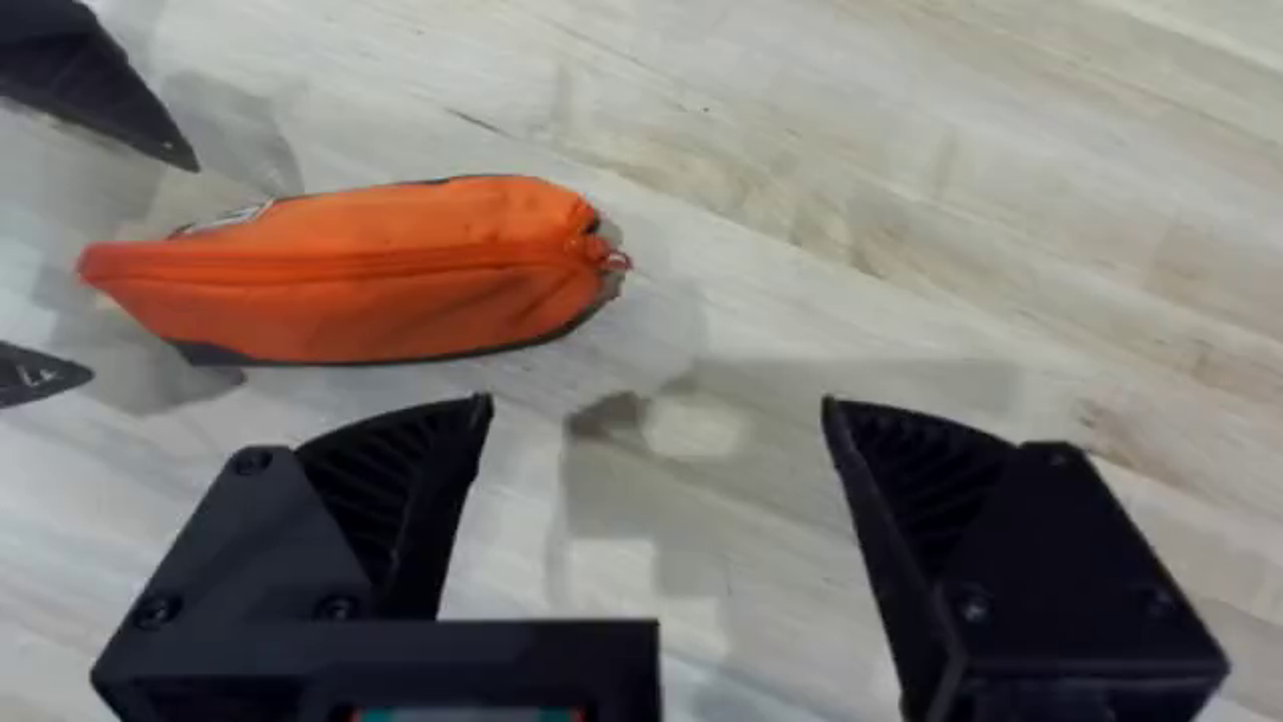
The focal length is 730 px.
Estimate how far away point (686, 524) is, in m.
0.388
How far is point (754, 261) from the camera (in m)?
0.394
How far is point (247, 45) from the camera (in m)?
0.407
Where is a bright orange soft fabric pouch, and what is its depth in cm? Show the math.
Pixel: (456, 267)
Endpoints: (120, 304), (613, 249)
Size in pixels = sqrt((613 - 120)^2 + (304 - 249)^2) = 496 px
Real size: about 21.9 cm
Depth = focal length * real size / size in pixels = 730 * 21.9 / 496 = 32.2 cm
